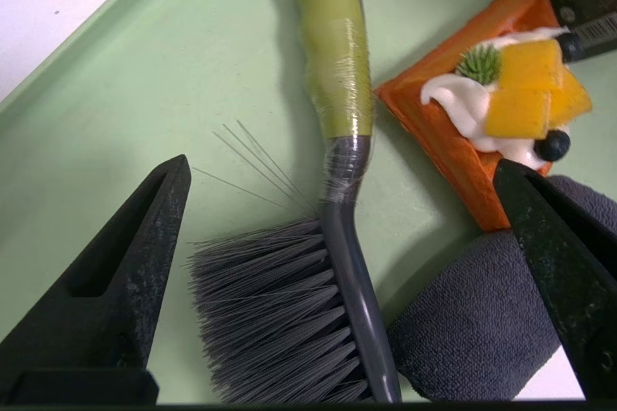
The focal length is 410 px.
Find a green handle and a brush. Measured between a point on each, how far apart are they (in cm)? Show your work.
Green handle: pixel (333, 25), depth: about 17.2 cm
Brush: pixel (285, 301), depth: about 16.4 cm
Difference across the image: about 11.5 cm
Depth difference = 17.2 - 16.4 = 0.8 cm
Total distance = sqrt(difference across the image^2 + depth difference^2) = sqrt(11.5^2 + 0.8^2) = 11.5 cm
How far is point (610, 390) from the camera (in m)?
0.08
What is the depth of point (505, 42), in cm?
15.8
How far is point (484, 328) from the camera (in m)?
0.16
